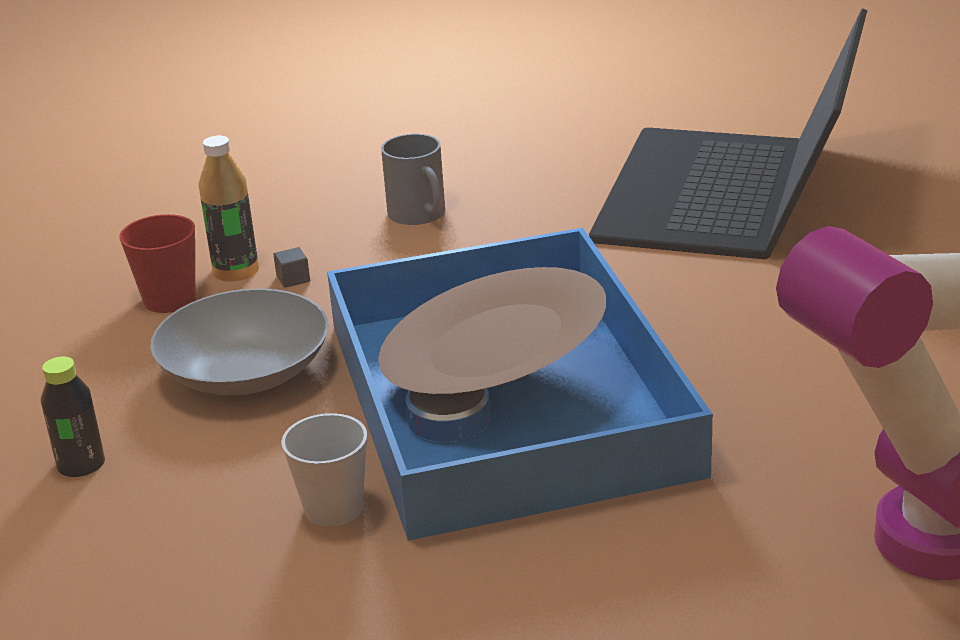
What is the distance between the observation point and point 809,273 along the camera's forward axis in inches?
46.54

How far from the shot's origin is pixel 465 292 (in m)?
1.723

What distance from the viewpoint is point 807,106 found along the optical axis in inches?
87.92

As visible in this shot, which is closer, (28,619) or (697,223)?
(28,619)

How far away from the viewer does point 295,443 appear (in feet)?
4.821

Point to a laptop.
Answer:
(719, 181)

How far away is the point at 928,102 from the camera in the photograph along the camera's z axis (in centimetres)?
222.2

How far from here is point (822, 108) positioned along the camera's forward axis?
1.918 m

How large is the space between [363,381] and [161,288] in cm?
35.9

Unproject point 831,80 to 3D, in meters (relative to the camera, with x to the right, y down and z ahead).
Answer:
(0.447, -0.304, 1.973)

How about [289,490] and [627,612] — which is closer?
[627,612]

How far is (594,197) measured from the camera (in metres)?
2.023

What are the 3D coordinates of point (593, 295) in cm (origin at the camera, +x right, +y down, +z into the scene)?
(11.9, -2.6, 162.5)

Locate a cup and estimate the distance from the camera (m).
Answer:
(162, 260), 1.781 m

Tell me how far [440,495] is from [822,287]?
1.417ft

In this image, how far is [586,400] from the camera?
1.617 m

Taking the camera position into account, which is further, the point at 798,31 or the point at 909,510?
the point at 798,31

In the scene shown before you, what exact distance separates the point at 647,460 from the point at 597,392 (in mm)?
176

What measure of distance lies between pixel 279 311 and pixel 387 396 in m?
0.195
